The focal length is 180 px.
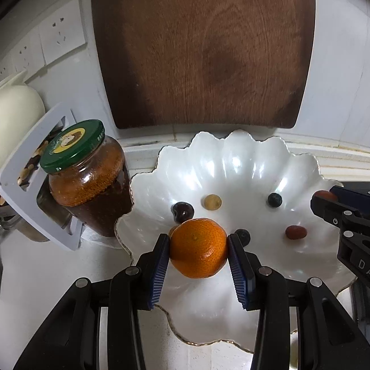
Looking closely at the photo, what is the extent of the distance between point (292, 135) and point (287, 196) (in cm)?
11.8

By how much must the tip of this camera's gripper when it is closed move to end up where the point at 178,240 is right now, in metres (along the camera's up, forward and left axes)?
(0.006, -0.022, 0.014)

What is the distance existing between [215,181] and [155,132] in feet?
0.421

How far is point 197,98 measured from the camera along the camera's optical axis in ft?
0.667

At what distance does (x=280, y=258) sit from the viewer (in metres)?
0.180

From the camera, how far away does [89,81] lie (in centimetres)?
20.4

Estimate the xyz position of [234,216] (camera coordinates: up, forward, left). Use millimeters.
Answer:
(-42, 230, -67)

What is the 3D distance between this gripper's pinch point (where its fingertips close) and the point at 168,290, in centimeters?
6.9

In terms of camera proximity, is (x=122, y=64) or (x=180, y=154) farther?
(x=180, y=154)

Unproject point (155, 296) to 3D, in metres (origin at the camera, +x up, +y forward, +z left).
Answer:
(-0.050, 0.066, 0.014)

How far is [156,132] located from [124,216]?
0.162 metres

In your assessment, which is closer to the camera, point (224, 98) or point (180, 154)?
point (224, 98)

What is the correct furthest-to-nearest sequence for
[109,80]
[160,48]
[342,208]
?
[109,80]
[160,48]
[342,208]

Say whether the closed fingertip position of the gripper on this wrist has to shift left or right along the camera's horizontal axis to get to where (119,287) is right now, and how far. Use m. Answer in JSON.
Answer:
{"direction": "left", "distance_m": 0.038}

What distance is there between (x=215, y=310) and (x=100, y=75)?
334 mm

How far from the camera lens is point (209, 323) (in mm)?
120

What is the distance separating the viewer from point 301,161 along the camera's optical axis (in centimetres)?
22.0

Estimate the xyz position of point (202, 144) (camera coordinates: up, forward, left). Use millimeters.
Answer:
(59, 255, -25)

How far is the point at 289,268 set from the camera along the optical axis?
0.169m

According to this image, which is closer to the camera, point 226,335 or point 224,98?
point 226,335

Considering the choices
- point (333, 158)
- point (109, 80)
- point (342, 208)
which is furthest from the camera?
point (333, 158)

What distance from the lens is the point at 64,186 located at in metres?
0.149

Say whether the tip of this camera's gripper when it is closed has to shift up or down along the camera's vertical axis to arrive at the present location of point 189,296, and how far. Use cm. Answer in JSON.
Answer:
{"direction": "down", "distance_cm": 7.3}

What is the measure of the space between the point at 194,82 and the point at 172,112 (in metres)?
0.051

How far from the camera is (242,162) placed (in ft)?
0.871

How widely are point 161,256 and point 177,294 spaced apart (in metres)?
0.092

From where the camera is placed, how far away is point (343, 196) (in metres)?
0.113
